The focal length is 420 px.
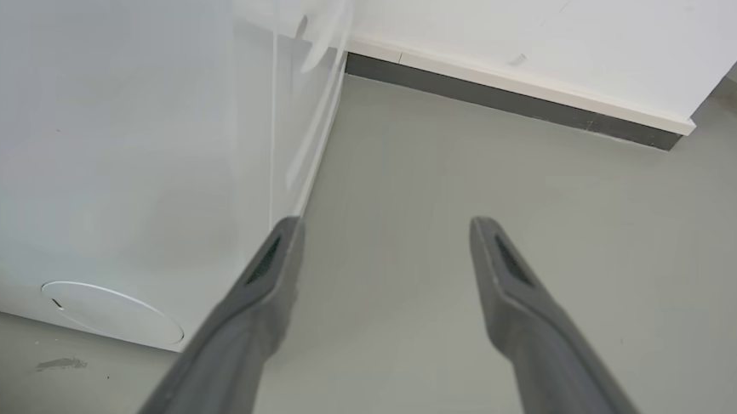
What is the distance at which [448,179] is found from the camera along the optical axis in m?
0.672

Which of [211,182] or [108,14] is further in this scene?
[211,182]

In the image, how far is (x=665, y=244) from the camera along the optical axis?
65.1 centimetres

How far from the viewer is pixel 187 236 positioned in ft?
0.815

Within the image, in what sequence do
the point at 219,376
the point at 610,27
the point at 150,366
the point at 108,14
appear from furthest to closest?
the point at 610,27, the point at 150,366, the point at 108,14, the point at 219,376

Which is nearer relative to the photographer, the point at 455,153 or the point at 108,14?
the point at 108,14

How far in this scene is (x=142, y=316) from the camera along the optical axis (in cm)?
34.6

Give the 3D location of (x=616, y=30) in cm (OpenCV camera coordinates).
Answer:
(41.9, -30.0, 68.7)

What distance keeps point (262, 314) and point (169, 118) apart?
5.24 inches

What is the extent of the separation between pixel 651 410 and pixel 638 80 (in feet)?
1.868

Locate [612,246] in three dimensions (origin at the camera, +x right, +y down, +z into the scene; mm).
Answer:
(375, 60, 631)

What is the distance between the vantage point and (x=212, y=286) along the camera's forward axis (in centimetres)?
29.1

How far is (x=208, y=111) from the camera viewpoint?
0.582 feet

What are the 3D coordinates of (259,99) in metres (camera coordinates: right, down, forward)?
(-0.054, -0.053, 0.208)

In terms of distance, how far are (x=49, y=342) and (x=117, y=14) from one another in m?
0.394

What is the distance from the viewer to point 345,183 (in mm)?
631

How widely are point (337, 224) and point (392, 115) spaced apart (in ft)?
0.926

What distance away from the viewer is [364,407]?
1.388 feet

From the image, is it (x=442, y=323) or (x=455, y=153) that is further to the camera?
(x=455, y=153)

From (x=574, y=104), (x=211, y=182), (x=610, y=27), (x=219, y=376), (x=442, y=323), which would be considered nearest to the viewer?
(x=219, y=376)

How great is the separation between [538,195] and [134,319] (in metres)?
0.588

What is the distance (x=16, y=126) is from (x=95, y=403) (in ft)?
0.980

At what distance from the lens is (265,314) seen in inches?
3.29
